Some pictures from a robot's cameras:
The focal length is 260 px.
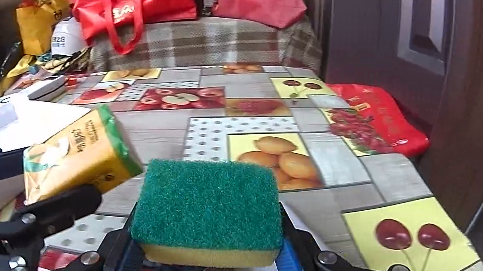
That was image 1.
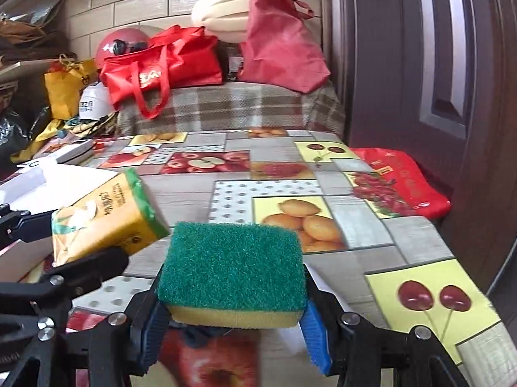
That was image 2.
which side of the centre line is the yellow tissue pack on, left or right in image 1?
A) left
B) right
A
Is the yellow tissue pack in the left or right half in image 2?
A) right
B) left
B
